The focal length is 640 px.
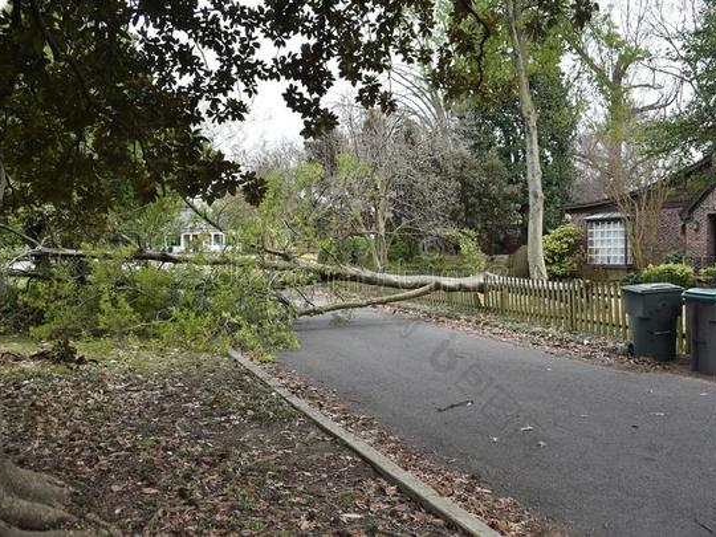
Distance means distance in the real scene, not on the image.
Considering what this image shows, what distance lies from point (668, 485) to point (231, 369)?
6.50 m

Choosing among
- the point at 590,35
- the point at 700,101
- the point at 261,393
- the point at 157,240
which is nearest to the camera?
the point at 261,393

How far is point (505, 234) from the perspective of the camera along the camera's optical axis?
30.8 meters

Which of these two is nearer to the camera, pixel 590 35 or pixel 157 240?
pixel 157 240

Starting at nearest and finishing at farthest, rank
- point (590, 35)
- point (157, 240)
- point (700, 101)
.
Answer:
point (157, 240), point (700, 101), point (590, 35)

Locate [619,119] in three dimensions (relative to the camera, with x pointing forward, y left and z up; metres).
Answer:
(25.00, -10.20, 5.78)

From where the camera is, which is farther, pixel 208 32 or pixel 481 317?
pixel 481 317

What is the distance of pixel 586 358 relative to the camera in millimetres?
10391

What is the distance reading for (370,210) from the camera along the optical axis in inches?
985

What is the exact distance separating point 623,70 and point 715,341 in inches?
727

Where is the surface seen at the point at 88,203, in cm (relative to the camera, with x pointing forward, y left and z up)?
(669, 279, 67)

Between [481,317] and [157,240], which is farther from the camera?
[481,317]

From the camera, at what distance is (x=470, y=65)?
27.4 feet

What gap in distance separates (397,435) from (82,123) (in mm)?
4115

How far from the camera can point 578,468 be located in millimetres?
5219

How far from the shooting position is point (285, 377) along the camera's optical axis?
9.45 meters

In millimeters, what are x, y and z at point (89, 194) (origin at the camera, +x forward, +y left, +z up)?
(6556, 2727, 754)

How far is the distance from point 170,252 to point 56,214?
10.1 feet

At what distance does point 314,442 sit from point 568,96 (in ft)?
86.0

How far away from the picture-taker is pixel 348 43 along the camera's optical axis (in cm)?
698

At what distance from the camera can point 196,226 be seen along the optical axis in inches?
482

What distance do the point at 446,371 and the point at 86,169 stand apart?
5785 mm

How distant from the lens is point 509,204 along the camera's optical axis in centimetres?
2957
